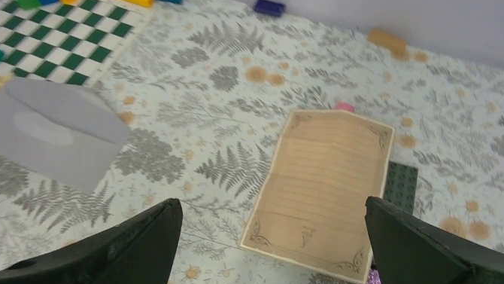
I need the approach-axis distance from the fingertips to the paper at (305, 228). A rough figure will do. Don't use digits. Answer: Fifteen centimetres.
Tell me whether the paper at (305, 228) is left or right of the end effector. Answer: Right.
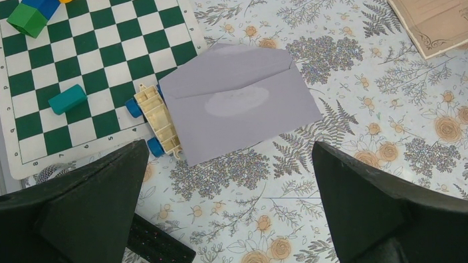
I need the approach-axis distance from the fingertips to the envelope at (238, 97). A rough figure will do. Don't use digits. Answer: Twenty centimetres.
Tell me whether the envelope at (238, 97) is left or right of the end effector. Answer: Right.
